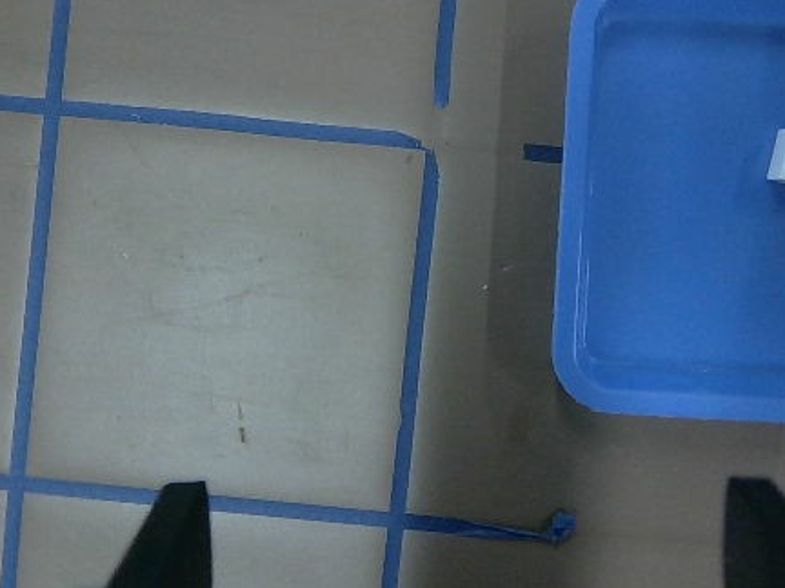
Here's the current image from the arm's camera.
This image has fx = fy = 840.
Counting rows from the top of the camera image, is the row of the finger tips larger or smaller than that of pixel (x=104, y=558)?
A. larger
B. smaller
B
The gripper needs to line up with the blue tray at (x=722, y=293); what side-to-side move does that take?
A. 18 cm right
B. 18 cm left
A
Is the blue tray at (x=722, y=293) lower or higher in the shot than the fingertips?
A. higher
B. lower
A
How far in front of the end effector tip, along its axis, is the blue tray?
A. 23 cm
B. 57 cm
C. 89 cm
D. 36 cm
D
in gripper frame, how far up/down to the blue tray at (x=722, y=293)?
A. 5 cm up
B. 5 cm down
B
